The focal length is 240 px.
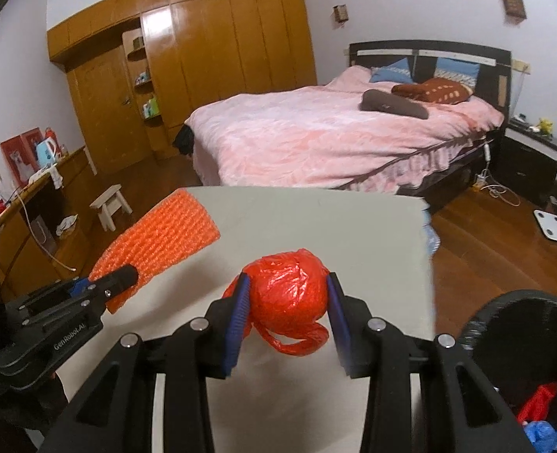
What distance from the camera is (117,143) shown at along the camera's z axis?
2.742 metres

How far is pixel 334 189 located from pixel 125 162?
3439 millimetres

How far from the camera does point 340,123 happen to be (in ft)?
2.497

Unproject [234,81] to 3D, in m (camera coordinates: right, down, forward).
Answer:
(-0.596, -1.877, 2.663)

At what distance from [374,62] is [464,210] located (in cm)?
195.5

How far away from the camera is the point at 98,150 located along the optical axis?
2627 millimetres

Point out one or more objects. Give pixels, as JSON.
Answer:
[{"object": "white square bathroom scale", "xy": [552, 225]}]

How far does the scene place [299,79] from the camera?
2993mm

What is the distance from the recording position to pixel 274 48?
2.620 metres

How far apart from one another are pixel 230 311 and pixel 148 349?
3.6 centimetres

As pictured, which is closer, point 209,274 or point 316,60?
point 209,274

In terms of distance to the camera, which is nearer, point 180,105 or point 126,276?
point 126,276

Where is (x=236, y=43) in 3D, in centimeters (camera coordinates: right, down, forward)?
(-57.2, -235.6, 238.1)

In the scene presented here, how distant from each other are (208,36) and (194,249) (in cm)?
321.1

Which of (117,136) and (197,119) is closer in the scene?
(197,119)

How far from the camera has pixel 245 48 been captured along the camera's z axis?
2.466 meters

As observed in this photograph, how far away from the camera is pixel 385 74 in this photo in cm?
169.7

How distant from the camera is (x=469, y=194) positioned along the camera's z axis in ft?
3.701
